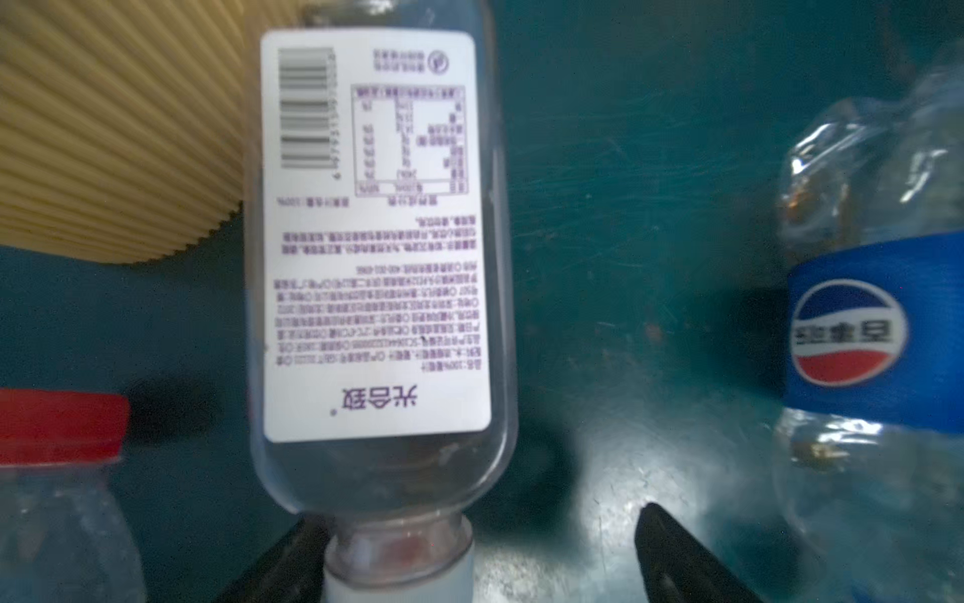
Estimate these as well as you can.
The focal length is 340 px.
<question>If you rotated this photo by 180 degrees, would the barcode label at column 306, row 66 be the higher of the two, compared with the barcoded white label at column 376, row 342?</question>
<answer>no</answer>
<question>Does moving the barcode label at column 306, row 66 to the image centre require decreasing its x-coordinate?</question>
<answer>no</answer>
